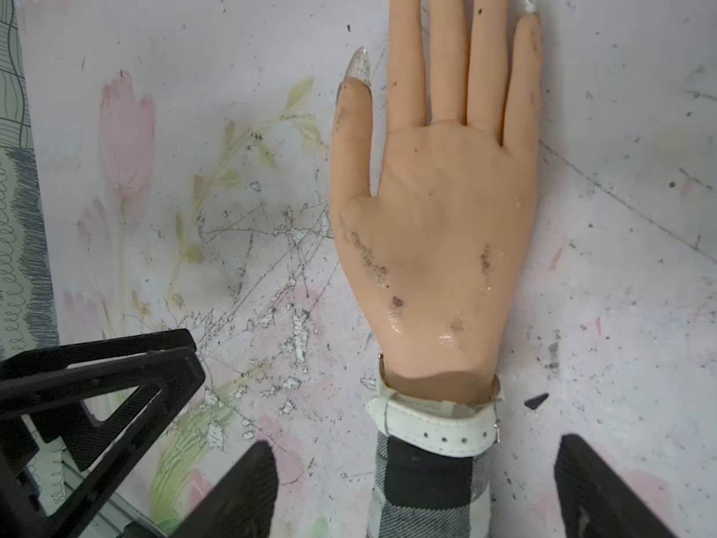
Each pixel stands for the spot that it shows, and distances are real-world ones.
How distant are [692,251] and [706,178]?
25mm

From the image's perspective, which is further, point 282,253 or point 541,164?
point 282,253

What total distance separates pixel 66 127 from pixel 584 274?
0.545 metres

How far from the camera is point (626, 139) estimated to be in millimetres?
135

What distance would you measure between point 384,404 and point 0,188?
0.623 metres

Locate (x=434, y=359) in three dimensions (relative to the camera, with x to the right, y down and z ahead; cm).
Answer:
(3.1, 3.3, 15.4)

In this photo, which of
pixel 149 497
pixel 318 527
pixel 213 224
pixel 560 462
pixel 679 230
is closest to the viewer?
pixel 560 462

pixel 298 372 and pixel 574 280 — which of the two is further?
pixel 298 372

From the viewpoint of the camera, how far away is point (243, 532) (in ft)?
0.282

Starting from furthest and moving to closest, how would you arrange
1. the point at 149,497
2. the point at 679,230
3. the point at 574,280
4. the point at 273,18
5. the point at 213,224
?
the point at 149,497 → the point at 213,224 → the point at 273,18 → the point at 574,280 → the point at 679,230

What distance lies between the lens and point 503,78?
0.484ft

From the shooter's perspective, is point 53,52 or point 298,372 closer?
point 298,372

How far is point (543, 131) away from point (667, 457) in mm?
132

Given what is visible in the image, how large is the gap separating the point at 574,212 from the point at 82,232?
1.700 ft

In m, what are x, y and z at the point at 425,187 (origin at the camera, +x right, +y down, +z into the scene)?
(0.028, -0.031, 0.154)

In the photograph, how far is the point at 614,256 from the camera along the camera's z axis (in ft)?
0.474

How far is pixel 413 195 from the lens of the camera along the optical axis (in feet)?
0.511

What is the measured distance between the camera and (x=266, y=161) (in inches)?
10.63

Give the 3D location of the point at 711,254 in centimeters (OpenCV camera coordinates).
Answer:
(12.7, -0.5, 12.4)

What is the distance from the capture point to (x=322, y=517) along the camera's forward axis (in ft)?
0.940

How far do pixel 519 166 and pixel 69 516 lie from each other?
0.630 ft

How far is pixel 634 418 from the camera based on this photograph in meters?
0.150

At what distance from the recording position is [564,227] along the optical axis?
15.5 centimetres
